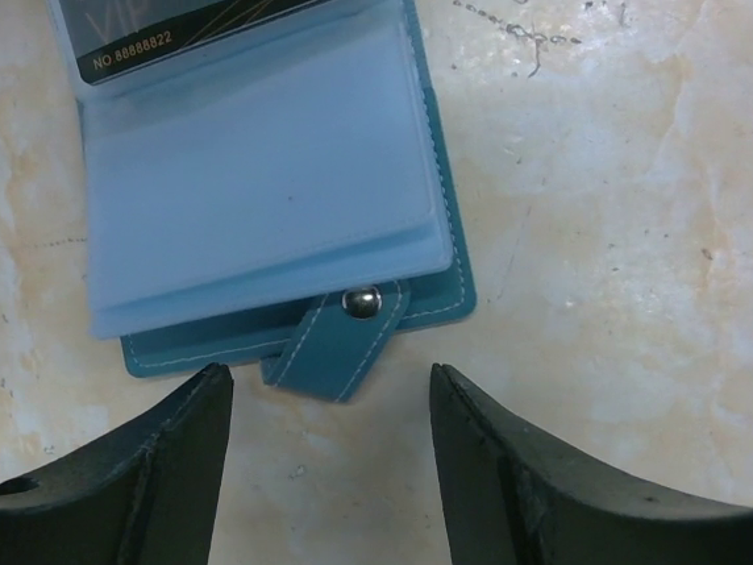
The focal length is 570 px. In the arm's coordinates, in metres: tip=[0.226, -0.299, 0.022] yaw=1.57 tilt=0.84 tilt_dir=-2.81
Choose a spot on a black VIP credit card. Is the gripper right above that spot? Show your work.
Black VIP credit card: at (132, 28)
Going straight down, the gripper lands at: (329, 382)
Gap right in the picture ≈ -0.054 m
Gap up in the picture ≈ 0.094 m
Picture right, in the arm's axes = (cos(yaw), sin(yaw)) = (cos(1.57), sin(1.57)) = (0.001, 1.000)
Picture up, in the arm's axes = (-sin(yaw), cos(yaw)) = (-1.000, 0.001)
Move = gap right · picture right + gap up · picture up = -0.054 · (0.001, 1.000) + 0.094 · (-1.000, 0.001) = (-0.094, -0.054) m
Target = tip + move = (0.226, -0.299) + (-0.094, -0.054) = (0.132, -0.353) m
Distance to move = √((-0.094)² + (-0.054)²) = 0.108 m
Lined up (within 0.02 m)? 0.108 ≥ 0.02, so no
